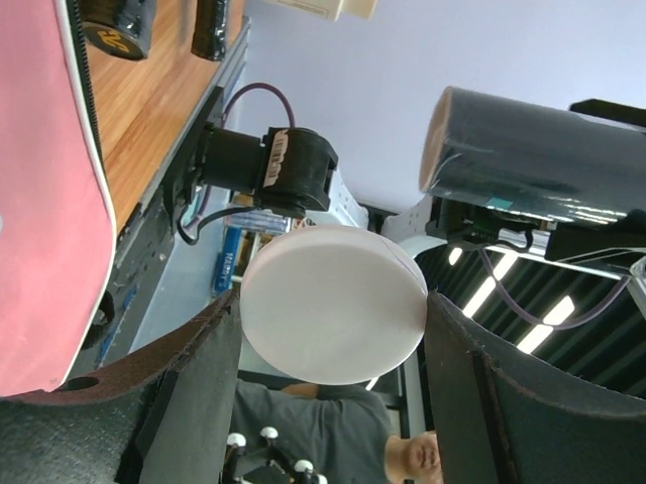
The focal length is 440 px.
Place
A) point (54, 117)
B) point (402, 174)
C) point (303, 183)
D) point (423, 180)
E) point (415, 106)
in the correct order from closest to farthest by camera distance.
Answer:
point (54, 117), point (423, 180), point (303, 183), point (415, 106), point (402, 174)

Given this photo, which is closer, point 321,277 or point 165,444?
point 165,444

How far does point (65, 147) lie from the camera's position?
0.551ft

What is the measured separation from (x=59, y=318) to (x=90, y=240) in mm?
38

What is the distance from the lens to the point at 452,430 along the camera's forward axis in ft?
0.319

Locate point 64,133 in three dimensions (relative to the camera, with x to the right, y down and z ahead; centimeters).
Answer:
(-9.7, -4.1, 16.6)

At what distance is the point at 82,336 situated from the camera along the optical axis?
21.4 cm

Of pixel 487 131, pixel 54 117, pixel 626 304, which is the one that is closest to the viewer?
pixel 54 117

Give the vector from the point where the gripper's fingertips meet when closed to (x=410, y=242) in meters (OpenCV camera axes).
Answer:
(0.111, -0.018, 0.423)

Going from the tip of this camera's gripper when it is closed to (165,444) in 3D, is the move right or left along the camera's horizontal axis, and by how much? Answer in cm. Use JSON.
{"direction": "left", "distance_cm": 3.0}

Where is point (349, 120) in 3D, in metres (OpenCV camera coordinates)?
(0.048, -0.215, 0.773)

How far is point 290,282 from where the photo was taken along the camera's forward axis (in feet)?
0.441

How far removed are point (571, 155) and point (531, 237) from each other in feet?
0.746

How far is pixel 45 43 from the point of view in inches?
5.65

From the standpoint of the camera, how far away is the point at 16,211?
0.476ft

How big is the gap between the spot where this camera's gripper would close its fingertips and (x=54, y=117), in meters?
0.117

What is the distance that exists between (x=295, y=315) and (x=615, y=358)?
3493 mm

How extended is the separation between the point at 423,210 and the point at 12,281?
457mm

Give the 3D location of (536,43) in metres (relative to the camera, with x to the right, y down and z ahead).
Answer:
(0.330, -0.306, 0.660)

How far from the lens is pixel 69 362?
0.203m

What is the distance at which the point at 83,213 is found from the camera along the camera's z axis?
19.3cm

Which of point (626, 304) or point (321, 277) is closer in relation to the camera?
point (321, 277)

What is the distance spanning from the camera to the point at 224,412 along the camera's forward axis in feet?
0.357

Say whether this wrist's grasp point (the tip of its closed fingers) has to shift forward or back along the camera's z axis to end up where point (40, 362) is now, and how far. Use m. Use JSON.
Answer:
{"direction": "forward", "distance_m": 0.028}

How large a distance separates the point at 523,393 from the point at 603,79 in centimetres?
80.1

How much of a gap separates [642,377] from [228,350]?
3.753m

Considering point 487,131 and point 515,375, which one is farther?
point 487,131
